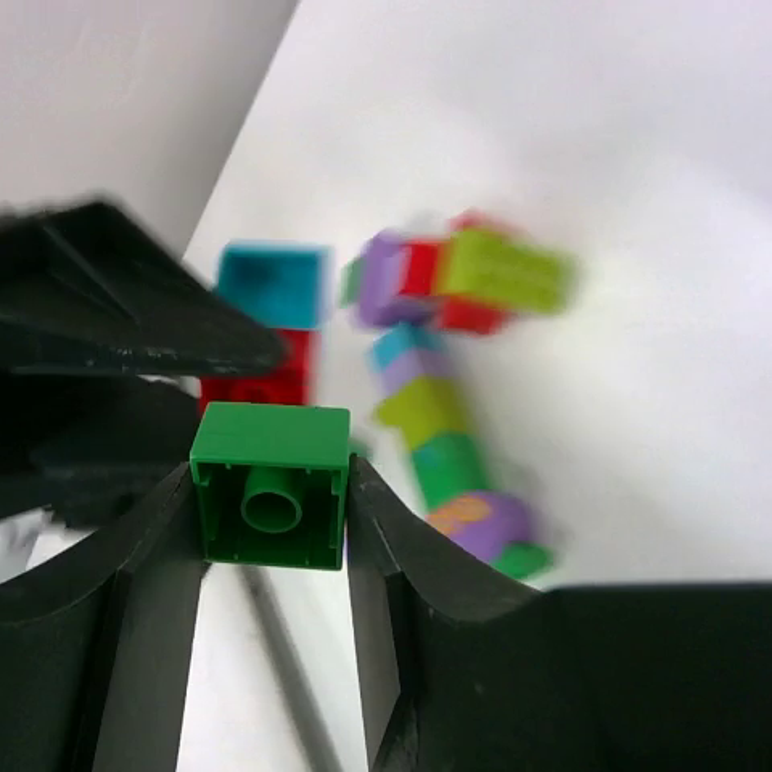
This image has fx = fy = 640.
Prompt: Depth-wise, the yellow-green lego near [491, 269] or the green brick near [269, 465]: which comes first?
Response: the green brick

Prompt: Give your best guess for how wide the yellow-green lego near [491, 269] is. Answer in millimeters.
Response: 31 millimeters

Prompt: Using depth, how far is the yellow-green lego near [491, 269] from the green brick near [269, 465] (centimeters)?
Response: 21.2 centimeters

